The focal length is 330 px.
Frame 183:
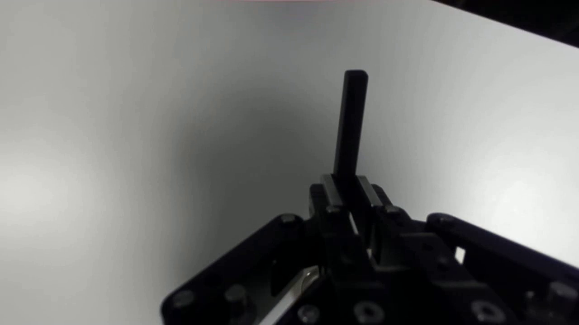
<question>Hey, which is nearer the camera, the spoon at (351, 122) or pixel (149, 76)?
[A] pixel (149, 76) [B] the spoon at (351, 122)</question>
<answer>B</answer>
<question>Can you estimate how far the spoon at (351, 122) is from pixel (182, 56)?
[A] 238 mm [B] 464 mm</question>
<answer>A</answer>
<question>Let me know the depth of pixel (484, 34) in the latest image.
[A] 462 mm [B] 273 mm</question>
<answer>B</answer>
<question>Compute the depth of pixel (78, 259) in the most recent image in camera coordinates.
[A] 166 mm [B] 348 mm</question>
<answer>B</answer>
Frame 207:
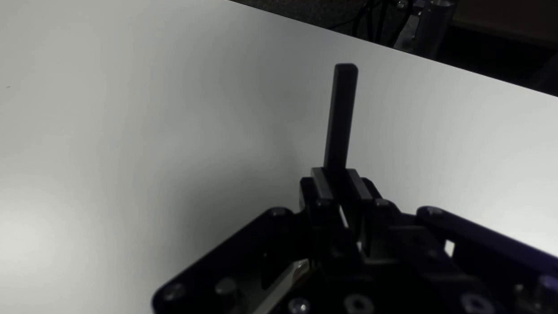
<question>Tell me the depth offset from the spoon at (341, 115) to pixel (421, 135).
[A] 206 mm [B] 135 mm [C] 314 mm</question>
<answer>B</answer>
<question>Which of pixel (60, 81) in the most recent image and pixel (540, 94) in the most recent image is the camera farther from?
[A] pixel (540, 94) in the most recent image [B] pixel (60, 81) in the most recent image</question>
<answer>B</answer>
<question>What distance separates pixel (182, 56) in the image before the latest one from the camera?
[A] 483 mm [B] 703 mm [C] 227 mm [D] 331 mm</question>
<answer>D</answer>
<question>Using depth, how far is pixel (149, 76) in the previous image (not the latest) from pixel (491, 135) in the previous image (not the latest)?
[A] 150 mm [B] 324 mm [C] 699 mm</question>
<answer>B</answer>
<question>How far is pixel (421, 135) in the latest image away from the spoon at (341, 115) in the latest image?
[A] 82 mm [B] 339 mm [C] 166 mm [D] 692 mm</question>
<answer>C</answer>
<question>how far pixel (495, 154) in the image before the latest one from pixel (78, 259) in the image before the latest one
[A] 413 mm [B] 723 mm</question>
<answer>A</answer>
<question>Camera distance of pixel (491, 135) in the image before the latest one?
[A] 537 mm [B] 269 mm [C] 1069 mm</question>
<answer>B</answer>
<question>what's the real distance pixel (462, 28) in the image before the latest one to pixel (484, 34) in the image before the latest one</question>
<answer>18 mm</answer>
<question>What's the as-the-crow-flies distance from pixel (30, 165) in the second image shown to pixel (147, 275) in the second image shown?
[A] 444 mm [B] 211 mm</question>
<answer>B</answer>
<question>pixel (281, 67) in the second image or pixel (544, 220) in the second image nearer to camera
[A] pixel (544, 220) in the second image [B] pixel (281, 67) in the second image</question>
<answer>A</answer>
